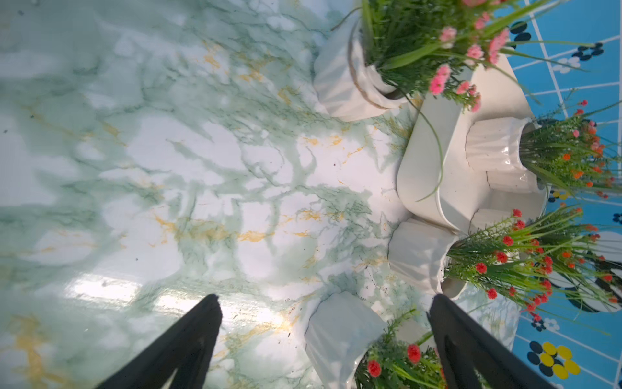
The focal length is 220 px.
**If the gripper shifted slightly right, as seen from its camera, would its distance to the potted gypsophila at (x=405, y=46) become larger or smaller?**
Smaller

**If you push the potted gypsophila at (x=405, y=46) toward the centre of the photo, on which side of it are you, left or right?**
Right

